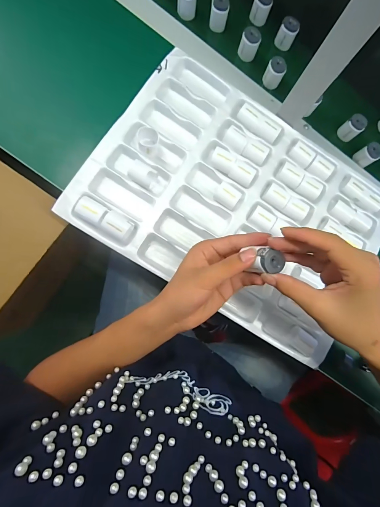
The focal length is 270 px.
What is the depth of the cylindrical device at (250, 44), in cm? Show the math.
Endpoints: (254, 26), (244, 62)
Actual size ≈ 6.2 cm
Apparent size = √((254 - 244)² + (62 - 26)²) = 37 px
Depth = focal length · actual size / apparent size = 270 · 6.2 / 37 = 45.2 cm
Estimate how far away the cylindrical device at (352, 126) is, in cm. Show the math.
Endpoints: (339, 139), (365, 116)
Actual size ≈ 6.0 cm
Apparent size = √((365 - 339)² + (139 - 116)²) = 35 px
Depth = focal length · actual size / apparent size = 270 · 6.0 / 35 = 46.3 cm
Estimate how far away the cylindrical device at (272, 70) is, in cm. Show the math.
Endpoints: (281, 57), (267, 89)
Actual size ≈ 6.0 cm
Apparent size = √((281 - 267)² + (89 - 57)²) = 35 px
Depth = focal length · actual size / apparent size = 270 · 6.0 / 35 = 46.3 cm
